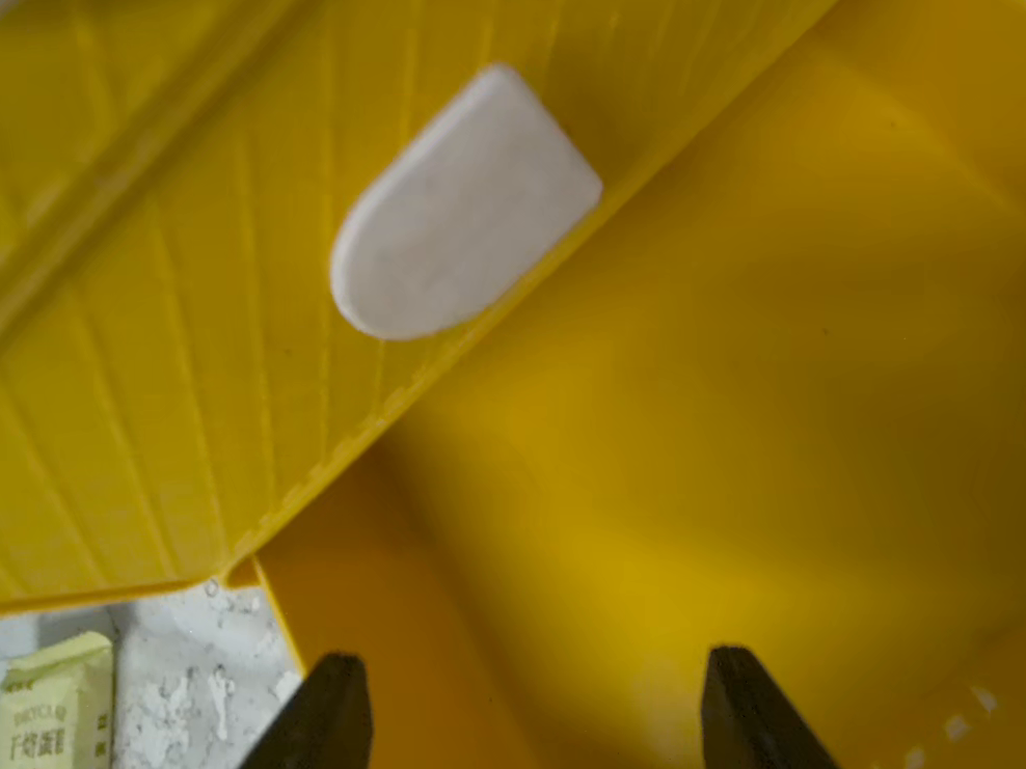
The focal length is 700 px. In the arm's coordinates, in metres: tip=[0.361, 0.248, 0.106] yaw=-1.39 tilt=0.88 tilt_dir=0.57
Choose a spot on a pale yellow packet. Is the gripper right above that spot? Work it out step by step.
Pale yellow packet: at (56, 697)
Spot straight below the gripper: (685, 636)
Error right in the picture: about -0.225 m
Error up in the picture: about -0.030 m
Picture right, in the arm's axes = (cos(yaw), sin(yaw)) = (cos(-1.39), sin(-1.39)) = (0.180, -0.984)
Picture up, in the arm's axes = (-sin(yaw), cos(yaw)) = (0.984, 0.180)
Move = error right * picture right + error up * picture up = -0.225 * (0.180, -0.984) + (-0.030) * (0.984, 0.180) = (-0.070, 0.216) m
Target = tip + move = (0.361, 0.248) + (-0.070, 0.216) = (0.291, 0.464) m
Distance to move = sqrt((-0.070)^2 + 0.216^2) = 0.227 m
Lined up (within 0.02 m)? 0.227 >= 0.02, so no
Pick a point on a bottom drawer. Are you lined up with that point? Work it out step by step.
Bottom drawer: at (977, 386)
Spot straight below the gripper: (685, 636)
Error right in the picture: about 0.071 m
Error up in the picture: about 0.053 m
Picture right, in the arm's axes = (cos(yaw), sin(yaw)) = (cos(-1.39), sin(-1.39)) = (0.180, -0.984)
Picture up, in the arm's axes = (-sin(yaw), cos(yaw)) = (0.984, 0.180)
Move = error right * picture right + error up * picture up = 0.071 * (0.180, -0.984) + 0.053 * (0.984, 0.180) = (0.065, -0.060) m
Target = tip + move = (0.361, 0.248) + (0.065, -0.060) = (0.426, 0.188) m
Distance to move = sqrt(0.065^2 + (-0.060)^2) = 0.088 m
Lined up (within 0.02 m)? 0.088 >= 0.02, so no
